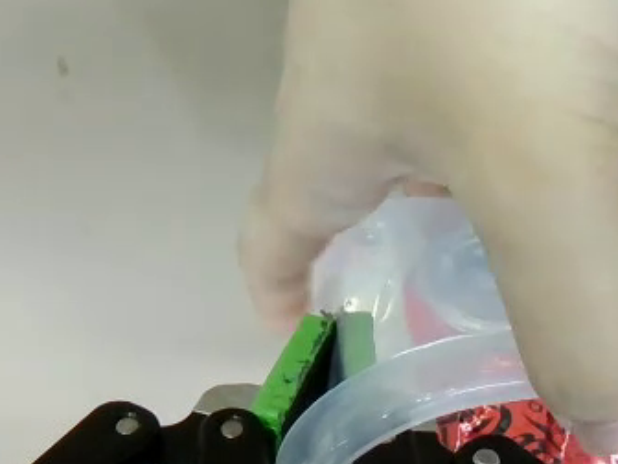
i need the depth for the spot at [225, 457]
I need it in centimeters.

Approximately 10.2 cm.

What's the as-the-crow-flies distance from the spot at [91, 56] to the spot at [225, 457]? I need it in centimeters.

Approximately 24.8 cm.

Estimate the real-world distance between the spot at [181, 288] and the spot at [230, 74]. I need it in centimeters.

Approximately 12.6 cm.

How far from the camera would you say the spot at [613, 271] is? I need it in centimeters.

Approximately 10.9 cm.

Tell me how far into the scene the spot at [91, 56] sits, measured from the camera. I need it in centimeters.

Approximately 29.9 cm.

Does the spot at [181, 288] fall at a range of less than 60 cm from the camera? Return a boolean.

True

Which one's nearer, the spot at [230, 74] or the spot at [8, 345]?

The spot at [230, 74].

